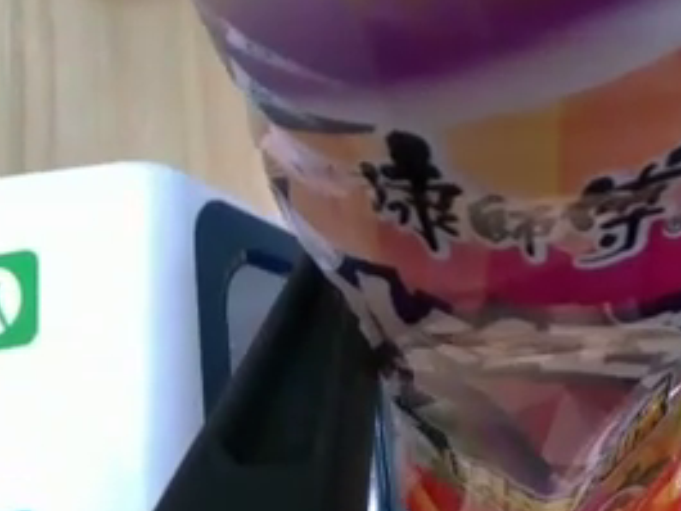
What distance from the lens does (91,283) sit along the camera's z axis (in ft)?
0.544

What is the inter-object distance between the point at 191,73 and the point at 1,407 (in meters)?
0.189

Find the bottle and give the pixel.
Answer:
(569,165)

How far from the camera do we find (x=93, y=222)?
169 mm

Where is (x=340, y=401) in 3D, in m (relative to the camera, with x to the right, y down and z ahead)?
(0.000, 0.015, 0.089)

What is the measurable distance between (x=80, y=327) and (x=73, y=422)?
1.7 centimetres

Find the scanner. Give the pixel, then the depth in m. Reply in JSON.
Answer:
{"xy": [32, 419], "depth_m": 0.161}

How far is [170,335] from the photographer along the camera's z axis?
165 mm

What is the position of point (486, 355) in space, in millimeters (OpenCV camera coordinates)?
(15, 10, 83)

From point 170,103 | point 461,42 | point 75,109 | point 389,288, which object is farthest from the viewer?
point 170,103

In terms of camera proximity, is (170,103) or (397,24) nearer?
(397,24)

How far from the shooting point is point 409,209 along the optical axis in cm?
6.7

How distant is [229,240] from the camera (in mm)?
191

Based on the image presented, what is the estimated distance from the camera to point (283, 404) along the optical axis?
90mm

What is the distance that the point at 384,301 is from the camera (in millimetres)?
80

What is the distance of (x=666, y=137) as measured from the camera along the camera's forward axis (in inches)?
2.21

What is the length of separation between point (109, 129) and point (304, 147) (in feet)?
0.696

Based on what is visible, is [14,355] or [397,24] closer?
[397,24]

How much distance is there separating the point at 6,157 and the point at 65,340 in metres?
0.076
